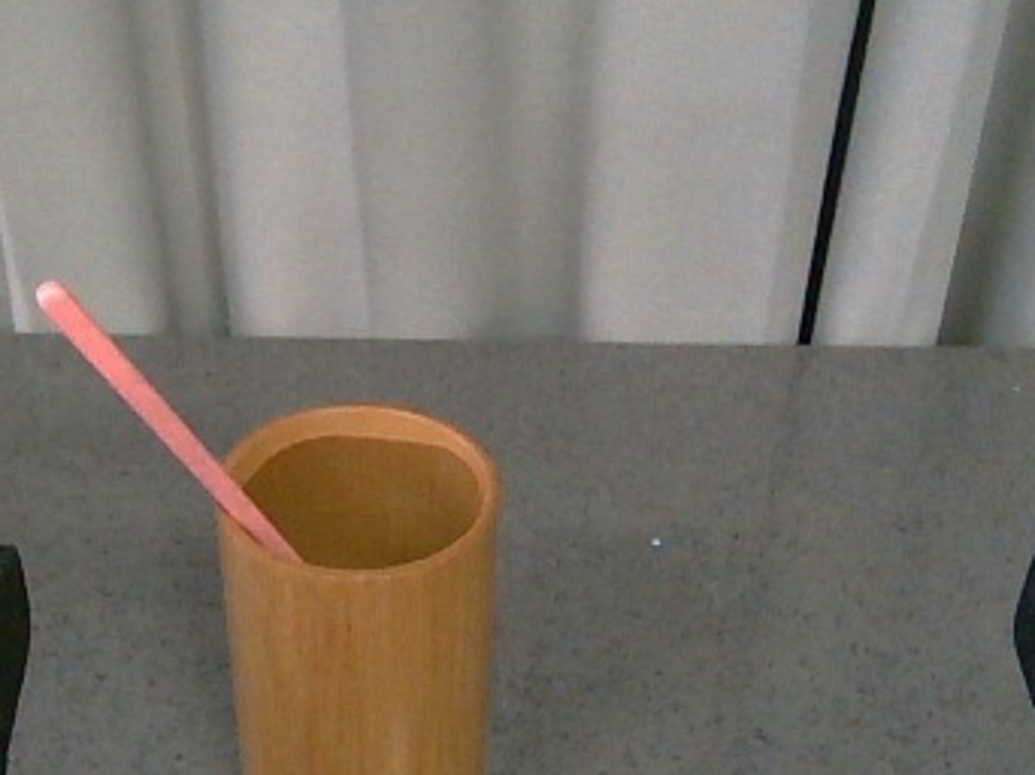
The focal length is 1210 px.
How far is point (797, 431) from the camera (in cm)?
58.0
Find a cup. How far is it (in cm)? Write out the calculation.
Pixel: (361, 646)
Edge pixels: (231, 646), (488, 646)
Apparent size = 488 − 231 = 257 px
Actual size ≈ 7.3 cm
Depth = focal length × actual size ÷ apparent size = 1210 × 7.3 ÷ 257 = 34.4 cm
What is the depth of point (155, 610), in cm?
47.9
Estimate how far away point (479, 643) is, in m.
0.348
